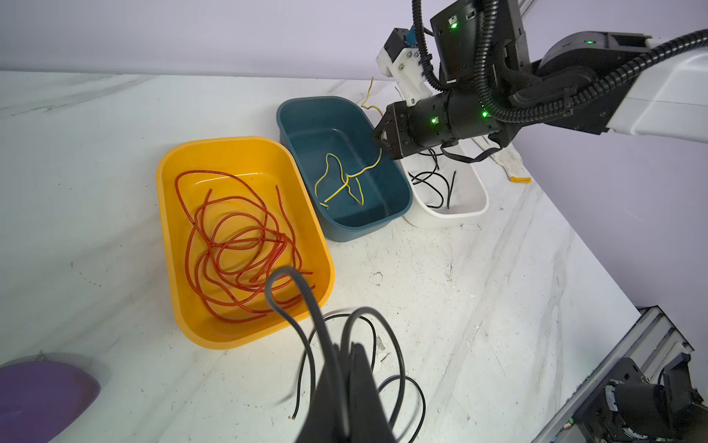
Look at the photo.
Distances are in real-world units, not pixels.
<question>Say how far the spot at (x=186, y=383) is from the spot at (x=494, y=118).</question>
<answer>40.5 cm</answer>
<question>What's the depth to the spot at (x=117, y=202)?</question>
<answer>32.1 cm</answer>
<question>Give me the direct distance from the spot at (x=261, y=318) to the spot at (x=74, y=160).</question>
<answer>31.9 cm</answer>
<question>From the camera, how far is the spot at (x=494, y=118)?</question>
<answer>24.8 cm</answer>
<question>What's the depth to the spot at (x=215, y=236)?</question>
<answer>33.4 cm</answer>
